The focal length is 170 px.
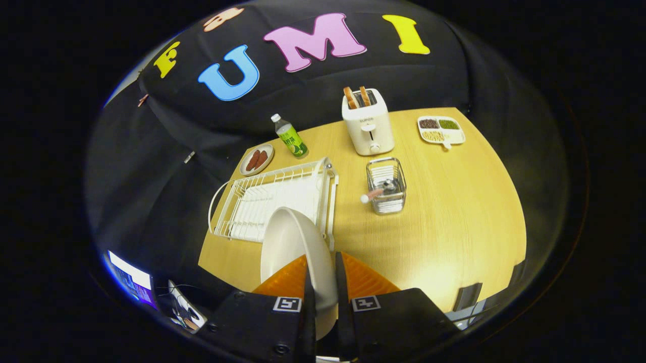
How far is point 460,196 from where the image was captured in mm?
298

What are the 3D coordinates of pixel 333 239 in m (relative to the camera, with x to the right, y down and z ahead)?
(0.015, 0.136, 0.364)

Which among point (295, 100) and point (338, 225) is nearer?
point (338, 225)

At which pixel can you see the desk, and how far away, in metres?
(454, 201), 0.299 metres

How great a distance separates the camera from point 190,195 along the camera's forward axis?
79.5cm

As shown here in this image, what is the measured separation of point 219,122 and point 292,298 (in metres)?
0.990

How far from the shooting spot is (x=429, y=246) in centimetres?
26.8

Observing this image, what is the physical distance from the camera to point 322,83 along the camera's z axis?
1.821ft

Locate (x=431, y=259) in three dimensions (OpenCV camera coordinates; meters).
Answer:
(0.205, 0.161, 0.249)

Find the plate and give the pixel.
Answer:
[292, 242]

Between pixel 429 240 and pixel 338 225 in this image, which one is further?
pixel 338 225

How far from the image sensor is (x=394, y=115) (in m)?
0.580

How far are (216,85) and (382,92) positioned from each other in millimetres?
779

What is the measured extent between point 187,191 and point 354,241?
105.4cm

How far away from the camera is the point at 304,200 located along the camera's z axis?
463mm

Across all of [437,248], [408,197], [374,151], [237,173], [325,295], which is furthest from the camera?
[237,173]

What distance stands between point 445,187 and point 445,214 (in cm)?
8.0

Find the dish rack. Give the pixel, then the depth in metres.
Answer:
[262, 196], 0.547 metres

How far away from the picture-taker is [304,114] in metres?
0.699

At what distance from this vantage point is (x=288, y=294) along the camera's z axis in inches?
2.95
